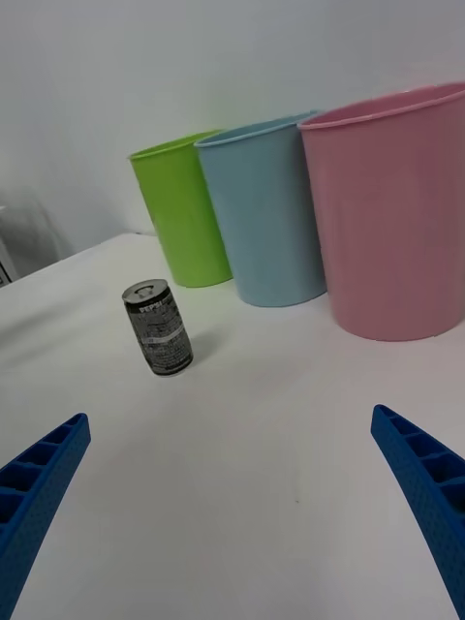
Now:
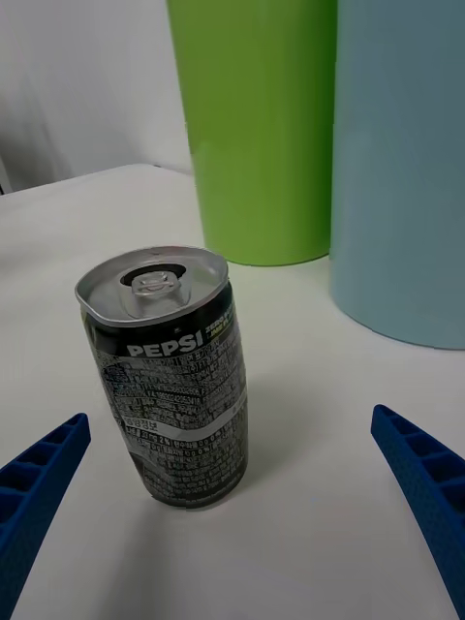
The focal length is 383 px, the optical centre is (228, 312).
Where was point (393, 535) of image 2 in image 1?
[242, 366]
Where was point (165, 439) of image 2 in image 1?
[156, 344]
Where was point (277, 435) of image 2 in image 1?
[204, 349]
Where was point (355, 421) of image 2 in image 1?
[236, 339]
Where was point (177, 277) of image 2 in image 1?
[151, 288]
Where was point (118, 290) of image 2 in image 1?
[133, 295]
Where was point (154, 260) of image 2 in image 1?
[143, 285]
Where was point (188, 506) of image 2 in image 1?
[169, 374]
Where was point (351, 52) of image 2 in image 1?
[209, 192]
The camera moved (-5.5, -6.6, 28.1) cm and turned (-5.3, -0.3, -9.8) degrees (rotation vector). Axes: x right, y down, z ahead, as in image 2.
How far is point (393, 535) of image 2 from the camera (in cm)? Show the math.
Same point in image 1: (242, 366)
Lens distortion: small
Corrected for the turn = (242, 366) rotated by (5.3, 0.3, 9.8) degrees = (238, 332)
Disparity in y = 332 - 535 = -203 px
Pixels from centre = 332 - 312 = 20 px
Depth = (focal length * move down - pixels from centre * move ahead) / disparity = (383 * (-6.6) - 20 * 28.1) / (-203) = (-2527.8 - 562) / (-203) = -3089.8 / (-203) = 15.2 cm
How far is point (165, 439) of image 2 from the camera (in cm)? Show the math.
Same point in image 1: (156, 344)
Lens distortion: small
Corrected for the turn = (156, 344) rotated by (5.3, 0.3, 9.8) degrees = (157, 296)
Disparity in y = 296 - 439 = -143 px
Pixels from centre = 296 - 312 = -16 px
Depth = (focal length * move down - pixels from centre * move ahead) / disparity = (383 * (-6.6) - (-16) * 28.1) / (-143) = (-2527.8 - (-449.6)) / (-143) = -2078.2 / (-143) = 14.5 cm
